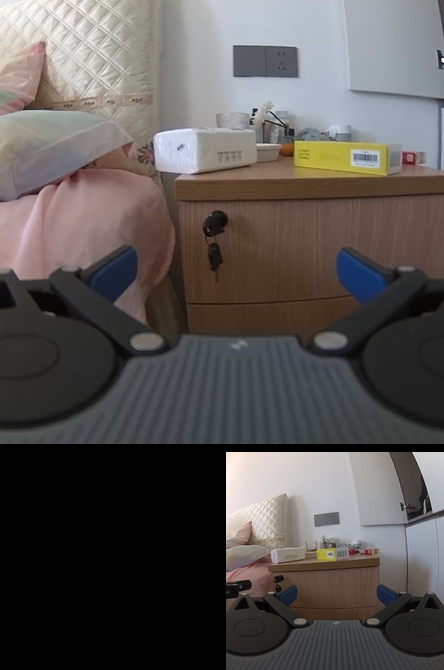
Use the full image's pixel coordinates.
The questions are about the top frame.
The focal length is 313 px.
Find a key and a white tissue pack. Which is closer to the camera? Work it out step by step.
Key: pixel (214, 256), depth ≈ 35.3 cm
White tissue pack: pixel (204, 150), depth ≈ 40.0 cm
Comparison: 35.3 < 40.0
Closer to the camera: key
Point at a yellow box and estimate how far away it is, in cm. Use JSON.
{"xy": [345, 158], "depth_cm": 41.1}
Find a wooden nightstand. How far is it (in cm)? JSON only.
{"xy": [318, 183], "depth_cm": 36.2}
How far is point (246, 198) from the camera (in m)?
0.36
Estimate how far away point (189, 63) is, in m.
0.77
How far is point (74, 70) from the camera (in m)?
0.62
